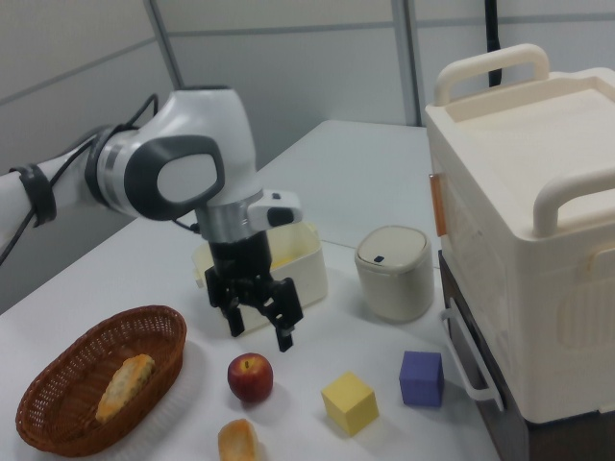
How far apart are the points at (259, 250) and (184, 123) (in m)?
0.18
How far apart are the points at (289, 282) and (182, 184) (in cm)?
19.5
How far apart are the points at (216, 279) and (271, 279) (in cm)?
9.8
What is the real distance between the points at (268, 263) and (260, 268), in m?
0.01
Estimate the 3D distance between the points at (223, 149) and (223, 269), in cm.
15.6
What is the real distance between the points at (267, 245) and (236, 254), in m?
0.05
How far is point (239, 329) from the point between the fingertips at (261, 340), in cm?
4.4
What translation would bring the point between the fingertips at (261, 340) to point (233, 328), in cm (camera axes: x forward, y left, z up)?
1.6, 4.2, 1.3
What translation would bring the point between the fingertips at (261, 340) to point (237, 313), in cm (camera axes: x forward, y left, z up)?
2.0, 3.5, 3.4
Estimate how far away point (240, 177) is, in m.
0.68
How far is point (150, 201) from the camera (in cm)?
60.3
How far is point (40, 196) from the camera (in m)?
0.63
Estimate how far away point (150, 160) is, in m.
0.59
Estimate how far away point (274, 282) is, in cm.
73.3
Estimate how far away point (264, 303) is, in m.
0.76
